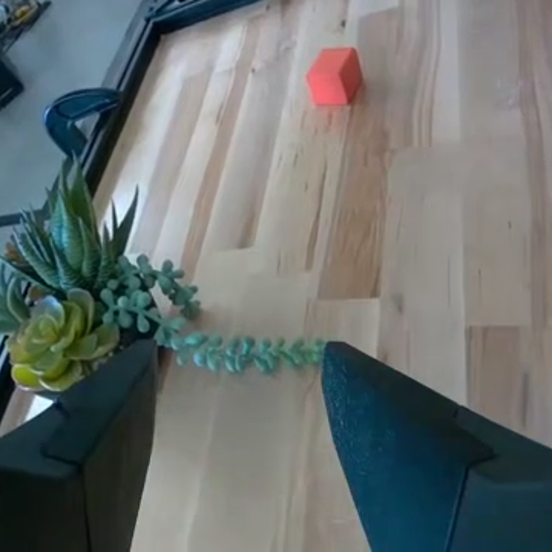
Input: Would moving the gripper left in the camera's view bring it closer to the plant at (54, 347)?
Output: Yes
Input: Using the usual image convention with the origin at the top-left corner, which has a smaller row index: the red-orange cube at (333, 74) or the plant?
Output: The red-orange cube
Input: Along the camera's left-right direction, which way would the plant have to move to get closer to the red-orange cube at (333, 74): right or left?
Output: Right
